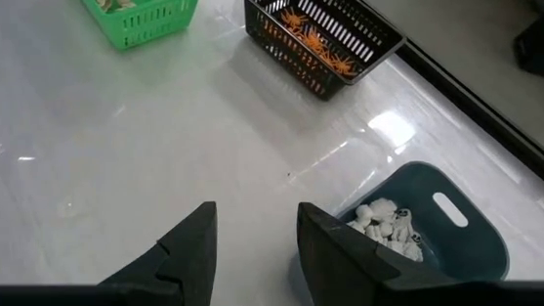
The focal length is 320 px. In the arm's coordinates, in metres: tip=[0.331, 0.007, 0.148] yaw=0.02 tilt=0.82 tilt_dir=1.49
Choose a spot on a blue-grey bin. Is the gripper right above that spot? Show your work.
Blue-grey bin: pixel (432, 232)
Where the gripper would land: (223, 279)
Gap right in the picture ≈ 0.181 m
Gap up in the picture ≈ 0.039 m
Picture right, in the arm's axes = (cos(yaw), sin(yaw)) = (cos(0.02), sin(0.02)) = (1.000, 0.020)
Picture up, in the arm's axes = (-sin(yaw), cos(yaw)) = (-0.020, 1.000)
Move = gap right × picture right + gap up × picture up = 0.181 × (1.000, 0.020) + 0.039 × (-0.020, 1.000) = (0.180, 0.043) m
Goal = tip + move = (0.331, 0.007) + (0.180, 0.043) = (0.511, 0.050) m
Length of the move = √(0.180² + 0.043²) = 0.185 m
Lined up (within 0.02 m)? 0.185 ≥ 0.02, so no
